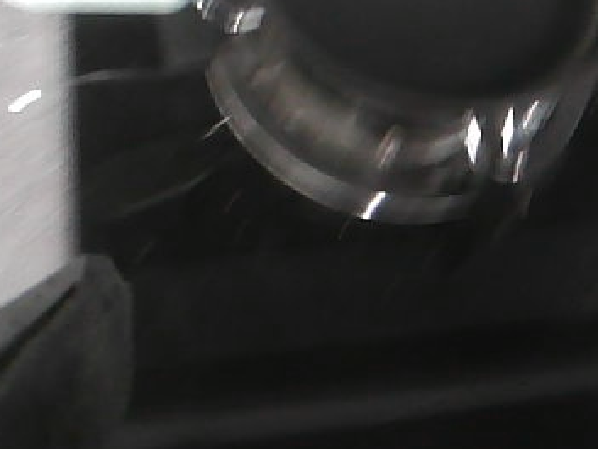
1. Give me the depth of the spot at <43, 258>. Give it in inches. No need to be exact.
Roughly 14 inches from the viewpoint.
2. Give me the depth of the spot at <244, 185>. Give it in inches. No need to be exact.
Roughly 14 inches from the viewpoint.
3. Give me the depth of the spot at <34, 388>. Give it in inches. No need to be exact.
Roughly 3 inches from the viewpoint.
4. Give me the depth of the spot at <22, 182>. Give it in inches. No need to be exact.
Roughly 14 inches from the viewpoint.
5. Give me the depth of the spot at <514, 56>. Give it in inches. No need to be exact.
Roughly 12 inches from the viewpoint.
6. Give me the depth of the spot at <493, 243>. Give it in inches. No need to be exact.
Roughly 14 inches from the viewpoint.
